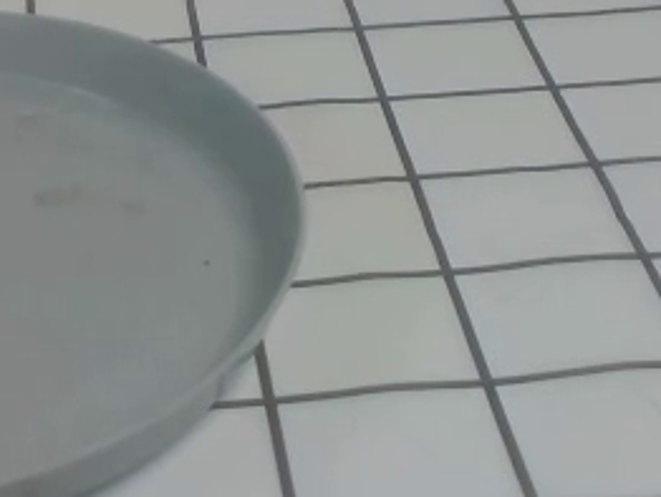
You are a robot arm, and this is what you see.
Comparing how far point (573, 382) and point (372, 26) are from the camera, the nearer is point (573, 382).
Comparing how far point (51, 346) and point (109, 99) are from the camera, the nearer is point (51, 346).
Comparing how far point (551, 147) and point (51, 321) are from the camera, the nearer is point (51, 321).
